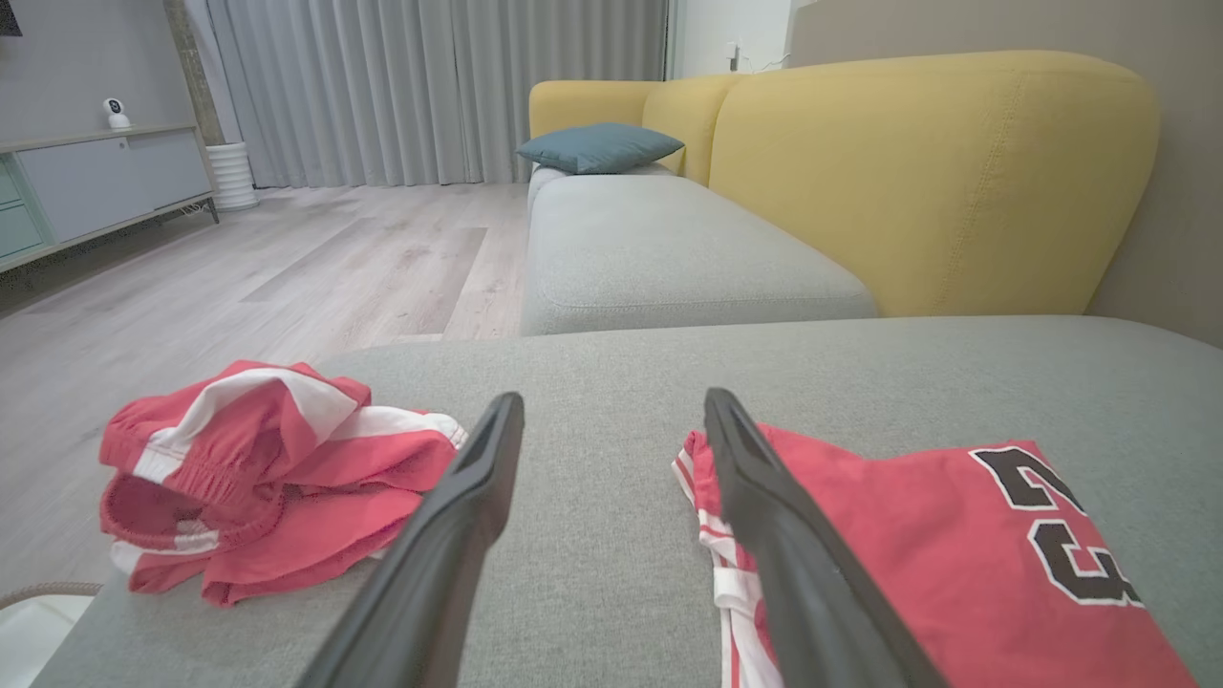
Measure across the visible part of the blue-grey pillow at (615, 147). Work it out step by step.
True span ≈ 64.7 cm
Edges: (517, 150), (682, 146)
Apparent span = √((682 - 517)² + (150 - 146)²) = 165 px
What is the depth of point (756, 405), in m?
0.369
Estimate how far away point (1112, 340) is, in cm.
49.9
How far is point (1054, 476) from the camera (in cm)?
25.0
